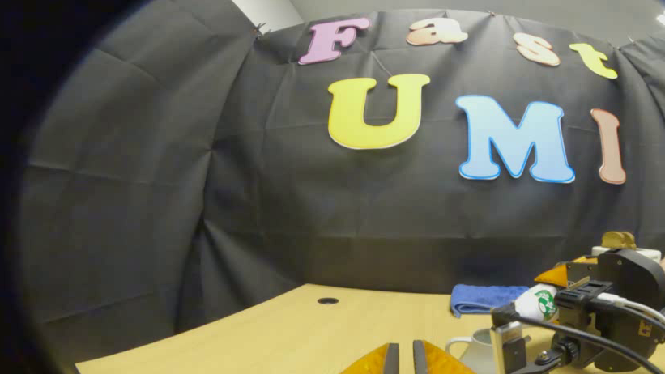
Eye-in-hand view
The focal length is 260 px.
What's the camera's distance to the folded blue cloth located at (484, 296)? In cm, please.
49.9 cm
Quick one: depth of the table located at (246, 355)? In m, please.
0.330 m
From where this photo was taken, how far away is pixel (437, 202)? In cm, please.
69.8 cm
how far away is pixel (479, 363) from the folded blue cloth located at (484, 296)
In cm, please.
36.9 cm
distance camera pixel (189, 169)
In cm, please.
91.2 cm
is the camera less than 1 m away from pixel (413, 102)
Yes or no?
Yes
